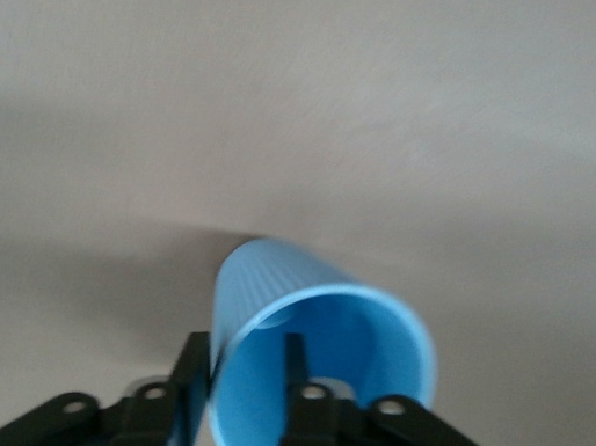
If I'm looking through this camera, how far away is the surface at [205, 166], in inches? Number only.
8.8
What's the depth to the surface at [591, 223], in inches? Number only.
11.4
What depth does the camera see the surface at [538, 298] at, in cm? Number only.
29.3
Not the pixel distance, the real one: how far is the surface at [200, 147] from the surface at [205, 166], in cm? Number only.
1.0
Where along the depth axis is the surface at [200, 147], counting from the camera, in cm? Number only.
22.1
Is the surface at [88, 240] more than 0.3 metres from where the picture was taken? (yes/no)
No.
